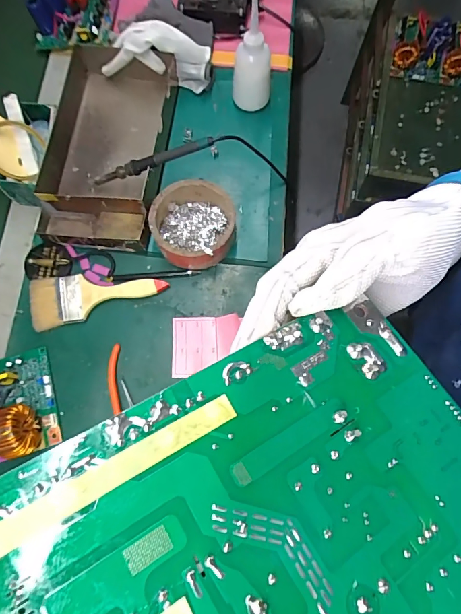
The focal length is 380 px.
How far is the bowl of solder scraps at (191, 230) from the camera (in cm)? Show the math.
Edge pixels: (192, 179), (193, 270)
Physical span across the line of sight ≈ 13.6 cm
Span in pixels = √((193 - 192)² + (270 - 179)²) = 91 px
Distance = focal length × physical span / span in pixels = 380 × 13.6 / 91 = 56.8 cm
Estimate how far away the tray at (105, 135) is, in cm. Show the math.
Edge pixels: (113, 47), (74, 241)
Physical span across the line of sight ≈ 31.2 cm
Span in pixels = √((113 - 74)² + (241 - 47)²) = 198 px
Distance = focal length × physical span / span in pixels = 380 × 31.2 / 198 = 59.9 cm
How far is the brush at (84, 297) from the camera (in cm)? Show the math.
Edge pixels: (30, 307), (168, 284)
Physical span across the line of sight ≈ 20.7 cm
Span in pixels = √((168 - 30)² + (307 - 284)²) = 140 px
Distance = focal length × physical span / span in pixels = 380 × 20.7 / 140 = 56.2 cm
